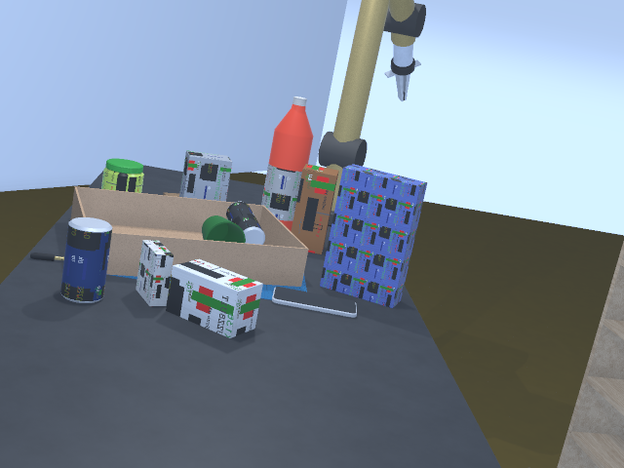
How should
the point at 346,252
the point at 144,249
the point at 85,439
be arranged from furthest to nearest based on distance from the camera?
the point at 346,252 → the point at 144,249 → the point at 85,439

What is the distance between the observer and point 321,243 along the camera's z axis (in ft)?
5.85

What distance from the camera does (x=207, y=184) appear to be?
1782 mm

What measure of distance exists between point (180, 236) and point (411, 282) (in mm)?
2594

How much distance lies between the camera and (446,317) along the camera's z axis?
375.1 cm

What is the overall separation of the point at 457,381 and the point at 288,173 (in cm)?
153.0

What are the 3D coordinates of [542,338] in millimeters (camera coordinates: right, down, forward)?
(1033, 469, 3714)

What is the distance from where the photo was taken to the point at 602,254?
221.84 inches

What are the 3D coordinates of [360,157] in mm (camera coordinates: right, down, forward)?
(119, -189, 2043)

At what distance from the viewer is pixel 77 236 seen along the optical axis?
4.110ft

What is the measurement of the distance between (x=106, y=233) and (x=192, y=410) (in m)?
0.37

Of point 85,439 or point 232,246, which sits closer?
point 85,439

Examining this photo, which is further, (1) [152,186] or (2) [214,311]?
(1) [152,186]

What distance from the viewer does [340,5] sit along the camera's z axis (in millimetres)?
6459

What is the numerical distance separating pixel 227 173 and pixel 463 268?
3.03m

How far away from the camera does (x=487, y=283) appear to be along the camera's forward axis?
4.43 meters

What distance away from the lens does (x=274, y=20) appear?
5.84 metres
